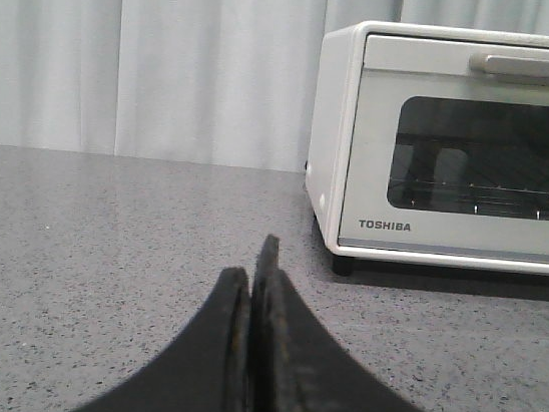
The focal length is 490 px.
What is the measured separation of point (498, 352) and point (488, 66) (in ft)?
0.612

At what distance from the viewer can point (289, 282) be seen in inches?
4.46

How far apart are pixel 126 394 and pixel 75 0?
2.519 ft

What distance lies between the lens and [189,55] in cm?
73.2

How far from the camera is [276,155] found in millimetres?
787

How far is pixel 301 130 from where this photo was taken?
77.3 cm

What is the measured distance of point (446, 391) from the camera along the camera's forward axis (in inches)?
11.24

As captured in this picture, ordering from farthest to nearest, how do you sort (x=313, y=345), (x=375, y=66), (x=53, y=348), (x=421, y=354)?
(x=375, y=66) → (x=421, y=354) → (x=53, y=348) → (x=313, y=345)

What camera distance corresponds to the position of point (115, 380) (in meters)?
0.265

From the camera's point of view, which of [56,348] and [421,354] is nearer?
[56,348]

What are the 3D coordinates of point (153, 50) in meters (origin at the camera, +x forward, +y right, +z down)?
(0.727, -0.181, -0.233)

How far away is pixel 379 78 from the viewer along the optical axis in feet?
1.172

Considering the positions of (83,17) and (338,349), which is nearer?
(338,349)

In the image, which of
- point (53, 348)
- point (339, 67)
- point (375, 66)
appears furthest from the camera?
point (339, 67)

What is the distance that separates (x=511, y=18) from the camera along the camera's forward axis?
0.691 m

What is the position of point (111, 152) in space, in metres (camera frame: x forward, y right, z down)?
(0.776, -0.260, -0.085)

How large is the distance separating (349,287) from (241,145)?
428mm

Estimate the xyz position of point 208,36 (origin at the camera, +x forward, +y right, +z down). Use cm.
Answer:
(72.5, -9.8, -25.2)

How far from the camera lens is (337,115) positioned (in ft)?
1.283

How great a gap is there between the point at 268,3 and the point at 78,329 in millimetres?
564

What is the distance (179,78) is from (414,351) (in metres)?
0.561

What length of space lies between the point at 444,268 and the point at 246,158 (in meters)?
0.424

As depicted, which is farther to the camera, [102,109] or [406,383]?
[102,109]
